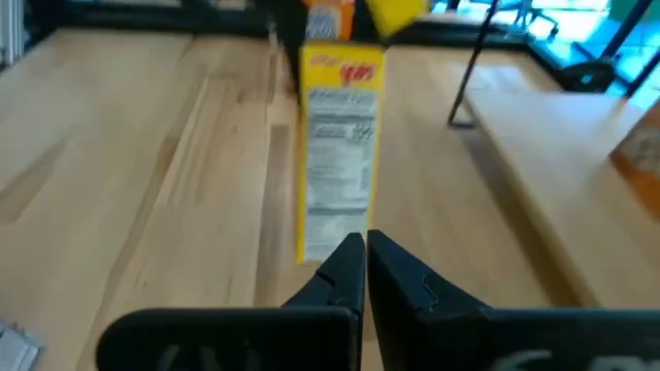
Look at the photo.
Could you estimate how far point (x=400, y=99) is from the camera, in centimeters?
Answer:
42.2
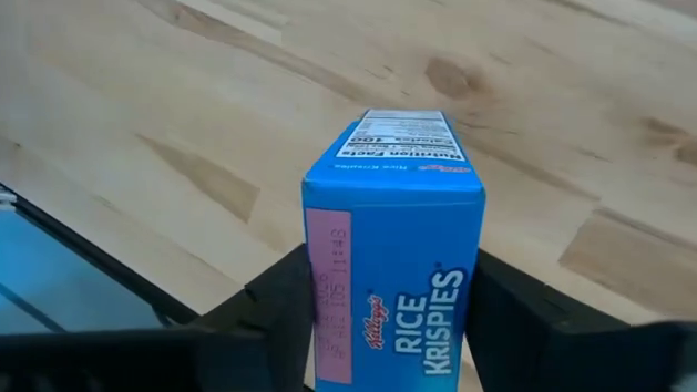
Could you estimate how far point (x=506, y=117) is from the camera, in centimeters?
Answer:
19.6
